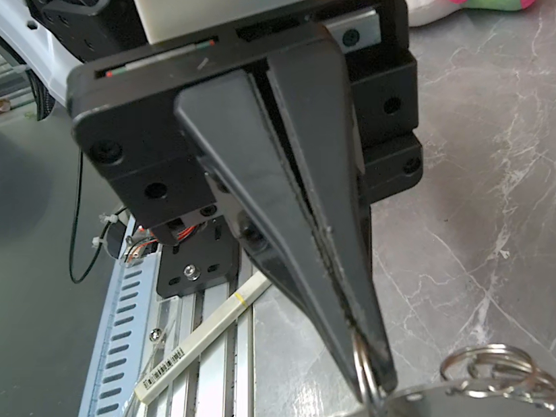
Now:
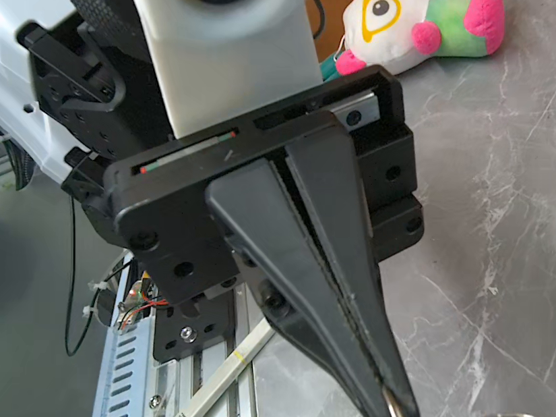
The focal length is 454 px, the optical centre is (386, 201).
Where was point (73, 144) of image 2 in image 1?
[72, 62]
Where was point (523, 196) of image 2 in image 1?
[545, 159]
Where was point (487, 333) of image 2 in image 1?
[494, 297]
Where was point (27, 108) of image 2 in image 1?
[30, 24]
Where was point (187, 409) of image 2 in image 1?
[186, 344]
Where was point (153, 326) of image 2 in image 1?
[159, 261]
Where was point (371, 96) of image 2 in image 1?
[372, 14]
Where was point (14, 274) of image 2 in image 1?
[30, 201]
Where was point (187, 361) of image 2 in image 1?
[189, 298]
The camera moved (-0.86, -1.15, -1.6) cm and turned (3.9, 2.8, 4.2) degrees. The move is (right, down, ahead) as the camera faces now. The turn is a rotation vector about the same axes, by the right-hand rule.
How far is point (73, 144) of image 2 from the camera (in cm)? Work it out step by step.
Same point in image 1: (72, 62)
Lens distortion: small, but non-square pixels can throw off triangulation
Depth by eye ≈ 30.0 cm
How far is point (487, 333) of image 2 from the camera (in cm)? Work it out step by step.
Same point in image 1: (494, 297)
Lens distortion: small, but non-square pixels can throw off triangulation
Depth by eye ≈ 32.9 cm
